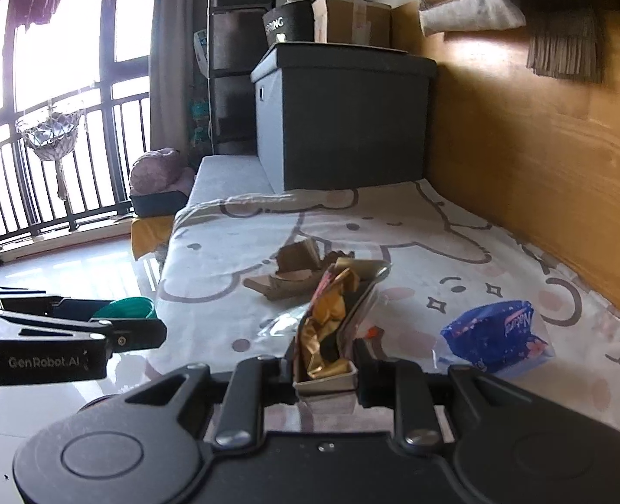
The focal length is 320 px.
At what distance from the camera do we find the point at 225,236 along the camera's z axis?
572mm

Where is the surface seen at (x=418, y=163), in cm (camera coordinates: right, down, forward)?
(26.4, -22.2, 74.8)

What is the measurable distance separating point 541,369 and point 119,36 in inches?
95.49

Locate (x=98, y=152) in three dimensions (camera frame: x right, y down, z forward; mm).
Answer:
(-1433, -677, 1768)

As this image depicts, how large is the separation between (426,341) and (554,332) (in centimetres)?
18.0

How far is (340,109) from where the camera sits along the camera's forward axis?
64.5 cm

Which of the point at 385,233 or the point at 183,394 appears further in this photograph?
the point at 385,233

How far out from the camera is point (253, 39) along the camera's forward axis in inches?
44.76

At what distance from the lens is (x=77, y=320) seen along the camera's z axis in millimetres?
189

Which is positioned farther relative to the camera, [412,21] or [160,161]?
[160,161]

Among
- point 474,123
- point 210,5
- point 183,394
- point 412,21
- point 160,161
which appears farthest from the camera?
point 160,161

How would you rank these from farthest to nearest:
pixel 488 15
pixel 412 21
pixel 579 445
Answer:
pixel 412 21 > pixel 488 15 > pixel 579 445

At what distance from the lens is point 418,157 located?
2.427 ft

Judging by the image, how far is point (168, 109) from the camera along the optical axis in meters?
1.64

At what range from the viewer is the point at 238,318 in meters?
0.37

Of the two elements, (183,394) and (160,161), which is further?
(160,161)

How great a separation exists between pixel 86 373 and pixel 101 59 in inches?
89.66

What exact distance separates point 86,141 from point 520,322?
238.1 centimetres

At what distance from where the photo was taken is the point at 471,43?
51.0 centimetres

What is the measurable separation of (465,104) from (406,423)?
0.70 meters

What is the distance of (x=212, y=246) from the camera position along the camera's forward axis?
1.766 feet

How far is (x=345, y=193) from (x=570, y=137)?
1.590 ft

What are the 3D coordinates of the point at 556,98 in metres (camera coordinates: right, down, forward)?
(0.387, -0.255, 0.361)
